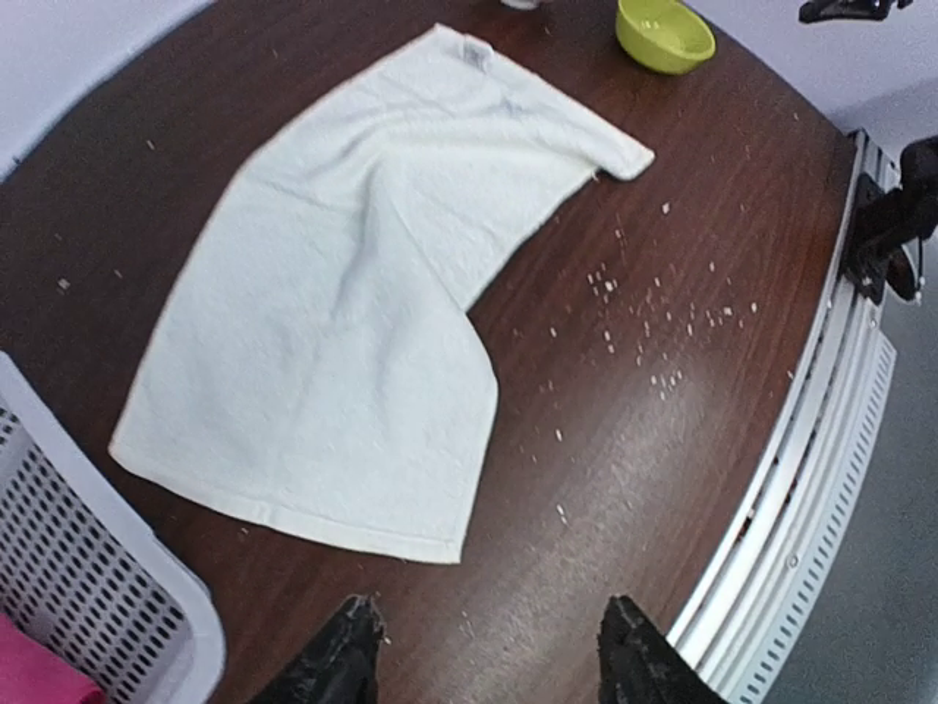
**In the frame, which way do you look from the basket at pixel (93, 587) to find the towel at pixel (314, 395): down or up?**
up

**In this photo, is the basket at pixel (93, 587) on the right or the left side of the gripper?**
left

**To bring the towel at pixel (314, 395) to the basket at pixel (93, 587), is the motion to the right or to the left in the image?**
left

